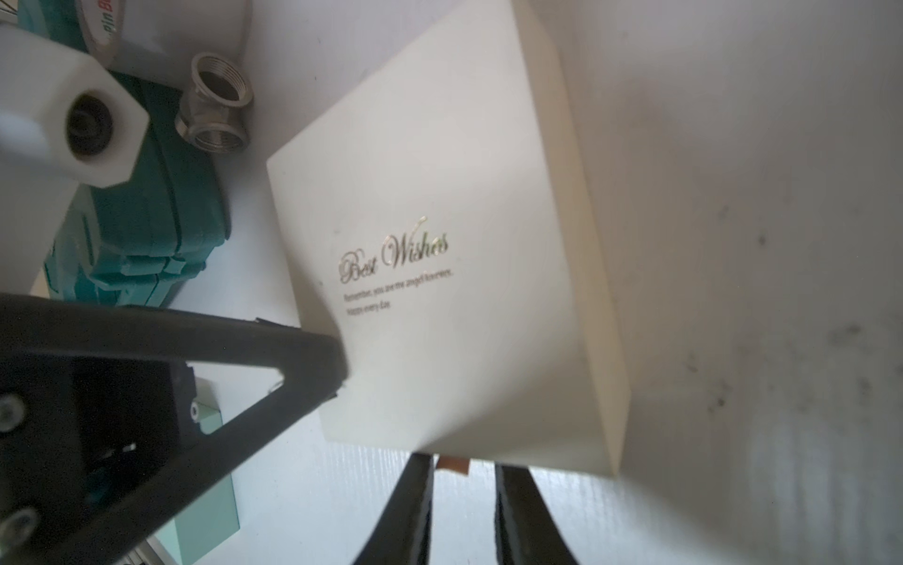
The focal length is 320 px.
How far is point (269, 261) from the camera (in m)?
0.163
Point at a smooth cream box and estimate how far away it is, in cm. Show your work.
Position in the image: (434, 206)
Opposite edges: (401, 53), (488, 459)
Span in pixels = sqrt((488 - 401)^2 + (459 - 53)^2) = 415 px
True span: about 9.1 cm
Depth = focal length * true span / span in pixels = 320 * 9.1 / 415 = 7.0 cm
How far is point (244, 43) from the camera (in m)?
0.153
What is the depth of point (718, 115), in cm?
6.8
